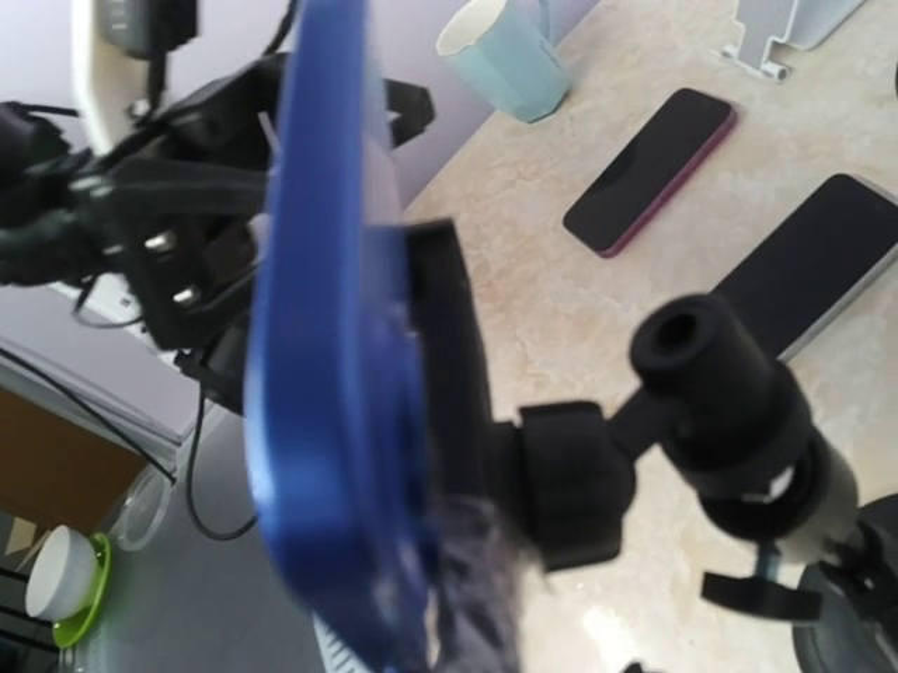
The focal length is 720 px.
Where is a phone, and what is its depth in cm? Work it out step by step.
Pixel: (665, 153)
Edges: (584, 243), (713, 98)
Span in the image = √((713 - 584)² + (243 - 98)²) = 194 px
Actual span ≈ 14.6 cm
Distance from the camera = focal length × actual span / span in the image = 720 × 14.6 / 194 = 54.2 cm
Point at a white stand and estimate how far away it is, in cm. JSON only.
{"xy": [800, 24], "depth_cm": 47.0}
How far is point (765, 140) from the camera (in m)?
0.455
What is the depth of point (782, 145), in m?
0.443
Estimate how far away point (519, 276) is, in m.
0.567
